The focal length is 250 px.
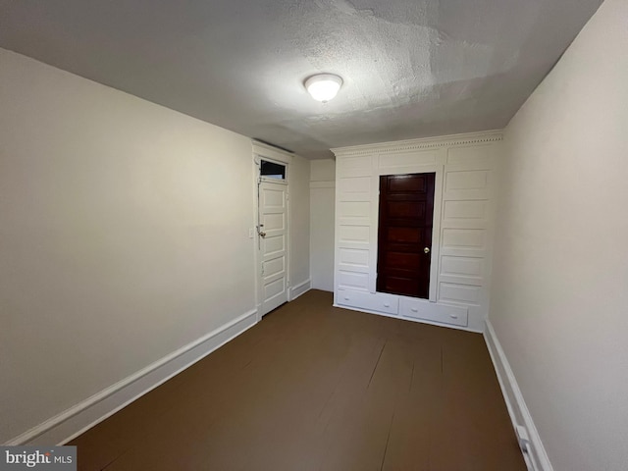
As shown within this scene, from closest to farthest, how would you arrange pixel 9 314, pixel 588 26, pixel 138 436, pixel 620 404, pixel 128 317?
pixel 620 404
pixel 588 26
pixel 9 314
pixel 138 436
pixel 128 317

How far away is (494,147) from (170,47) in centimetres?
322

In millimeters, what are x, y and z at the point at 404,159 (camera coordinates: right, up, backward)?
(1205, 1010, -3336)

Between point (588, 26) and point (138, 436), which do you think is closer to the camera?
point (588, 26)

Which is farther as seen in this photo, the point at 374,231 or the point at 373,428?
the point at 374,231

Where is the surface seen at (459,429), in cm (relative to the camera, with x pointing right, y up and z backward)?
(102, -135, -175)

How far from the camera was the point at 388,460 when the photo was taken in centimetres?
154

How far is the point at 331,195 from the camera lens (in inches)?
179

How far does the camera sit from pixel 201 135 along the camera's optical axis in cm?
254

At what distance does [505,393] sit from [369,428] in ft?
3.96

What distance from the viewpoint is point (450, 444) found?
1.64 meters

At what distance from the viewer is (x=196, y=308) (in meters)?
2.59

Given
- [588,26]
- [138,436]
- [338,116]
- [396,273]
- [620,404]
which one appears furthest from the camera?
[396,273]

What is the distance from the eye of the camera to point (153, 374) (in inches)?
85.8

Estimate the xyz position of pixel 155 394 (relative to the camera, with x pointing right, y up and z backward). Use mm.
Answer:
(-1322, -1330, -2096)

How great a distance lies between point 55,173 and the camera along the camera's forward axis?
1584 millimetres

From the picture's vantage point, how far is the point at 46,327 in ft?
5.17

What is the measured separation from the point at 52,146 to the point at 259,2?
5.07 feet

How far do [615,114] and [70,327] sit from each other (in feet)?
10.1

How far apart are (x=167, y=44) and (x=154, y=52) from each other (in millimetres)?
131

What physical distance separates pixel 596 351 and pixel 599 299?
0.21 m

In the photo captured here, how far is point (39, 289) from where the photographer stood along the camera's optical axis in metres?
1.54

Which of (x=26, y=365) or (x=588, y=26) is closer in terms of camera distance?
(x=588, y=26)
